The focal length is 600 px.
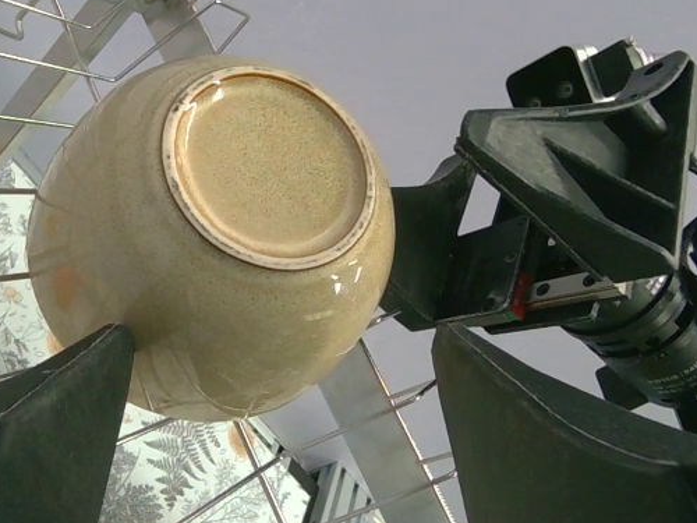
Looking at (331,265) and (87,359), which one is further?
(331,265)

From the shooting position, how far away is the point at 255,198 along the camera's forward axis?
0.146m

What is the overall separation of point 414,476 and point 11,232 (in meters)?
0.497

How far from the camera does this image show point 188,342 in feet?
0.472

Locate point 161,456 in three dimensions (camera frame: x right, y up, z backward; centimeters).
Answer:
(-18.9, -19.6, -59.0)

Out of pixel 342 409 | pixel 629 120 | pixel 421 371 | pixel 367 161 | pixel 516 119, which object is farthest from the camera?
pixel 421 371

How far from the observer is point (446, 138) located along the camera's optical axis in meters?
0.575

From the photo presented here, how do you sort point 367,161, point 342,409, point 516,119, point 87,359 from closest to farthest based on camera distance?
point 87,359, point 367,161, point 516,119, point 342,409

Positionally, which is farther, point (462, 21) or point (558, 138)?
point (462, 21)

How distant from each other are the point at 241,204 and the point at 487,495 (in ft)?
0.270

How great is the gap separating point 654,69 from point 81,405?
0.810ft

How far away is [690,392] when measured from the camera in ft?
0.954

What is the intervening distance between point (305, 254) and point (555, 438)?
0.252 feet

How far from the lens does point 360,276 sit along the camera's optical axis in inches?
6.15

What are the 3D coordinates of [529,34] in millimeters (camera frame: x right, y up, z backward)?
(152, 194, -521)

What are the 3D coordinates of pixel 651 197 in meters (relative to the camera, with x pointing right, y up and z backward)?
(0.099, 0.021, -0.205)

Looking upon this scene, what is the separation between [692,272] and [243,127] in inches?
8.84

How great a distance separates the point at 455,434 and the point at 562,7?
0.474 m

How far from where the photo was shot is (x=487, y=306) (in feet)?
0.824

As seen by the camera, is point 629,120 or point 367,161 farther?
point 629,120

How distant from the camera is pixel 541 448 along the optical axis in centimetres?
8.9

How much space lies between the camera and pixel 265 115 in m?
0.156

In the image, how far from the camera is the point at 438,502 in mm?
243
